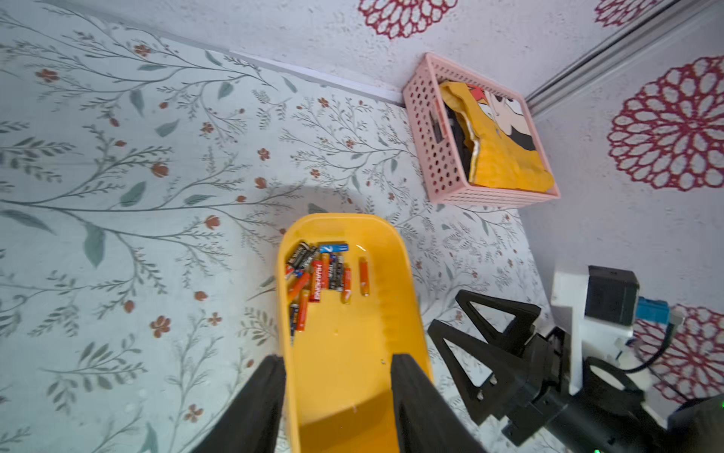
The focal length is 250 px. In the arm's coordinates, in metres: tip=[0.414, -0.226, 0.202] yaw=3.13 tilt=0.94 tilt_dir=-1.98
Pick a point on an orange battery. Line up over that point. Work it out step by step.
Orange battery: at (363, 260)
Where the gripper would land: (255, 343)
Offset right in the picture ≈ 0.129 m
Offset up in the picture ≈ 0.095 m
Picture right, in the arm's axes = (cos(yaw), sin(yaw)) = (cos(3.13), sin(3.13)) = (-1.000, 0.012)
Picture up, in the arm's axes = (-sin(yaw), cos(yaw)) = (-0.012, -1.000)
Move = offset right · picture right + offset up · picture up = 0.129 · (-1.000, 0.012) + 0.095 · (-0.012, -1.000) = (-0.130, -0.093) m
New position = tip + move = (0.414, -0.226) + (-0.130, -0.093) = (0.284, -0.319) m
Distance to move = √((-0.130)² + (-0.093)²) = 0.160 m
Lined up already (within 0.02 m)? 0.160 ≥ 0.02, so no
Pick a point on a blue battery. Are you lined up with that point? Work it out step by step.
Blue battery: at (328, 247)
Where the gripper would land: (255, 343)
Offset right in the picture ≈ 0.075 m
Offset up in the picture ≈ 0.103 m
Picture right, in the arm's axes = (cos(yaw), sin(yaw)) = (cos(3.13), sin(3.13)) = (-1.000, 0.012)
Picture up, in the arm's axes = (-sin(yaw), cos(yaw)) = (-0.012, -1.000)
Move = offset right · picture right + offset up · picture up = 0.075 · (-1.000, 0.012) + 0.103 · (-0.012, -1.000) = (-0.076, -0.102) m
New position = tip + move = (0.414, -0.226) + (-0.076, -0.102) = (0.338, -0.328) m
Distance to move = √((-0.076)² + (-0.102)²) = 0.127 m
Lined up (within 0.02 m)? 0.127 ≥ 0.02, so no
